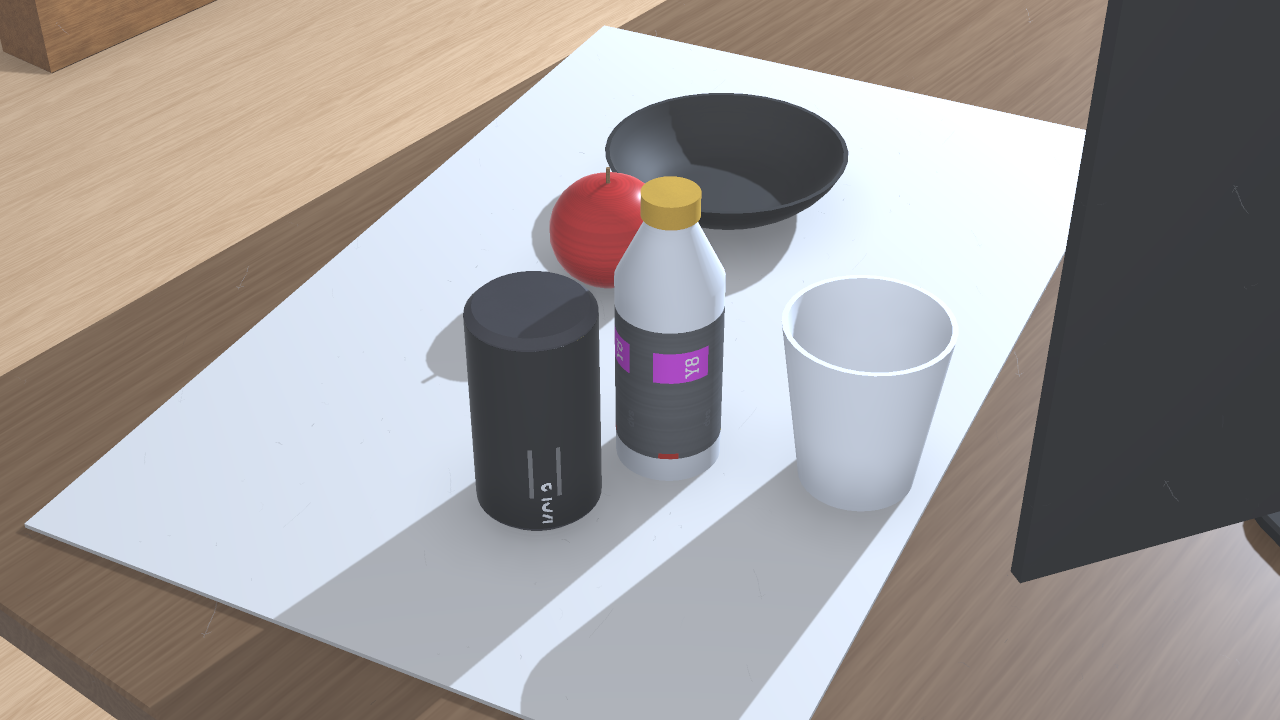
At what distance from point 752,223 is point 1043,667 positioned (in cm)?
37.5

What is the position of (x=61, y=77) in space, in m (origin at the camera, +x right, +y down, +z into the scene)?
(-0.925, -0.452, 2.778)

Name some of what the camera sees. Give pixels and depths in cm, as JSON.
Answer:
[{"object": "can", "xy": [534, 399], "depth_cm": 83.8}, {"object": "bowl", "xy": [733, 154], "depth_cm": 119.5}]

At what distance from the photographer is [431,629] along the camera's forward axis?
2.748ft

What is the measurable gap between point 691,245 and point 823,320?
3.81 inches

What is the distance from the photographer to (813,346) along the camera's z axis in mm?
915

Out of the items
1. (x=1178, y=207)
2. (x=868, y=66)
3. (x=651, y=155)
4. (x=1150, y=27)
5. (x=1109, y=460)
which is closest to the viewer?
(x=1150, y=27)

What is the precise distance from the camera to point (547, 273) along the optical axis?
86.7 cm

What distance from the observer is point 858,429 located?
2.835ft

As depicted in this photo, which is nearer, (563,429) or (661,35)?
(563,429)

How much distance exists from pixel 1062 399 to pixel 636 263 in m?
0.250

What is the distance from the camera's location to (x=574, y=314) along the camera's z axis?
838 millimetres

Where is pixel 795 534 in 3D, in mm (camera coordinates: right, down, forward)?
(80, 90, 892)

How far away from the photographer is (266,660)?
825mm

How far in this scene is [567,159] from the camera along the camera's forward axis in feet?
3.944

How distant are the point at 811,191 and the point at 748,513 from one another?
0.309 meters

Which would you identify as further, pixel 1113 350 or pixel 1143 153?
pixel 1113 350

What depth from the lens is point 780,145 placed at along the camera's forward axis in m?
1.189
